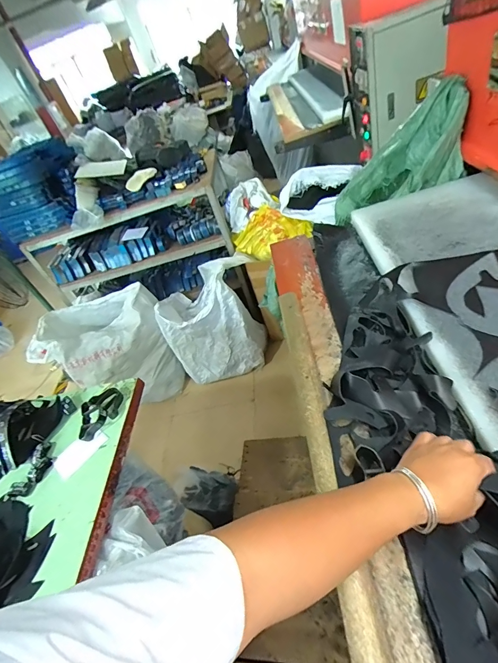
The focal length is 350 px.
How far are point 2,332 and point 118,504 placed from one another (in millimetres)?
1840

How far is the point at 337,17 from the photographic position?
1.695 m

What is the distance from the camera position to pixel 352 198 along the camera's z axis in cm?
101.3

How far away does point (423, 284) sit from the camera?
692 millimetres

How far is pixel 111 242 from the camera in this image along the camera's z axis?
1.917 meters

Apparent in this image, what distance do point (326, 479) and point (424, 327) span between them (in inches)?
13.04

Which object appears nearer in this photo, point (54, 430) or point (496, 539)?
point (496, 539)

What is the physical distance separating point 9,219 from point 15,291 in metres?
0.448

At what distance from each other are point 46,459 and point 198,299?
1.148 meters

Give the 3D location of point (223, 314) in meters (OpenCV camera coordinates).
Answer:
(-0.138, -0.092, 1.852)

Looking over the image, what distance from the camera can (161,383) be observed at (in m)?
1.900

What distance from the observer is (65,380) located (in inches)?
85.73

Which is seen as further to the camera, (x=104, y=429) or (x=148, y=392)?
(x=148, y=392)

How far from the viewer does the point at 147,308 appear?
1.770 metres

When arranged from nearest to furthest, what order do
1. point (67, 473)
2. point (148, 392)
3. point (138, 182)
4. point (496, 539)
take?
point (496, 539)
point (67, 473)
point (138, 182)
point (148, 392)

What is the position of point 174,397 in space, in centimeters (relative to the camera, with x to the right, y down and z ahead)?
(-42.3, 37.8, 197.9)

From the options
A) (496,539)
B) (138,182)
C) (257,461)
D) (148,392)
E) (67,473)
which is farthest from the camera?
(148,392)

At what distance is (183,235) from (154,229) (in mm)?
224

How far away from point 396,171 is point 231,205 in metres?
1.084

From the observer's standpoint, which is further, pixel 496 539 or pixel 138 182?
pixel 138 182

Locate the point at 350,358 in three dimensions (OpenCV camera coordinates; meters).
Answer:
(0.187, 0.050, 0.641)

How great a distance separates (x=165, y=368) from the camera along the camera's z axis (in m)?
1.925

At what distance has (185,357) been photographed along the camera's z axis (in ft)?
6.315
